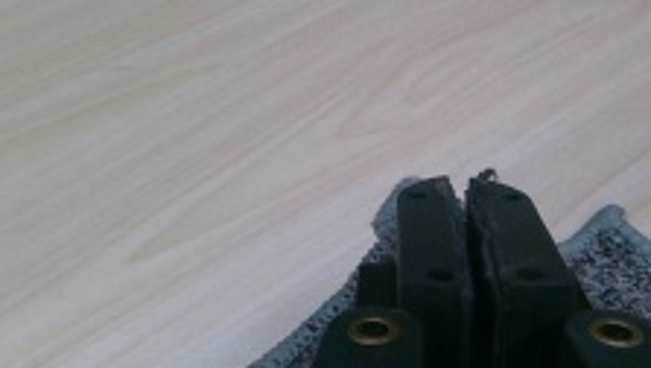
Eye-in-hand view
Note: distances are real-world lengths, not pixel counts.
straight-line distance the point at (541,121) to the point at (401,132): 5cm
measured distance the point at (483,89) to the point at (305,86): 6cm
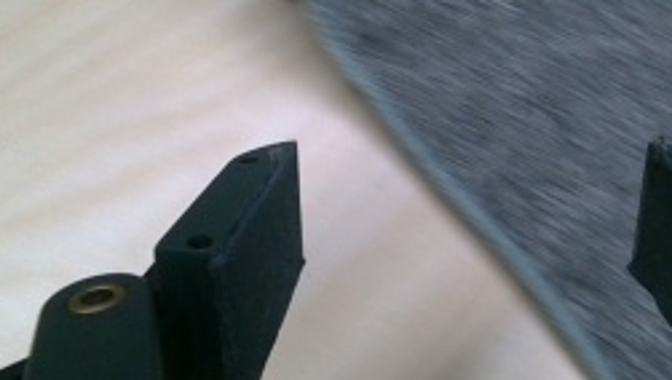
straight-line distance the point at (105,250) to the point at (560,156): 13cm
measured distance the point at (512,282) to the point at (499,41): 9cm
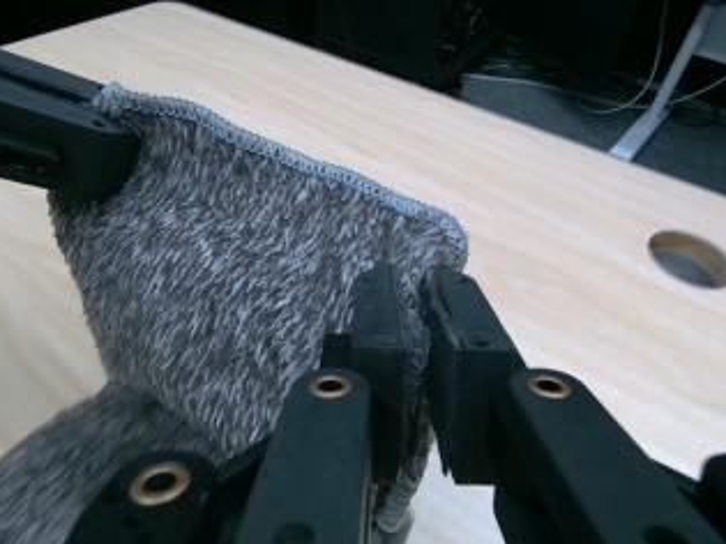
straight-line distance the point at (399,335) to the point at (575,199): 30cm
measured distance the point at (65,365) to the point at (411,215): 19cm
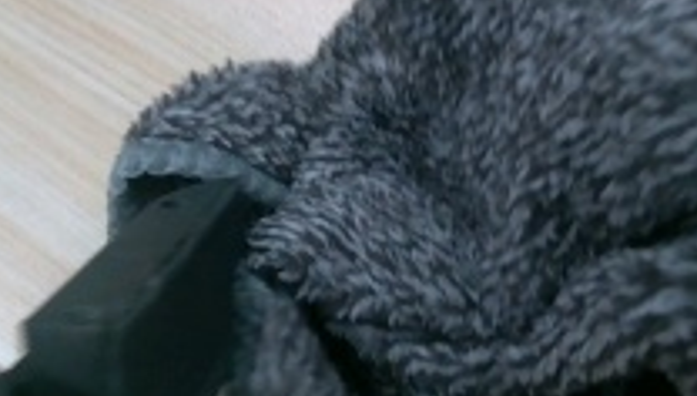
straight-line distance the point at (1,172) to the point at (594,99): 13cm
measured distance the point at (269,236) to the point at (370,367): 2cm
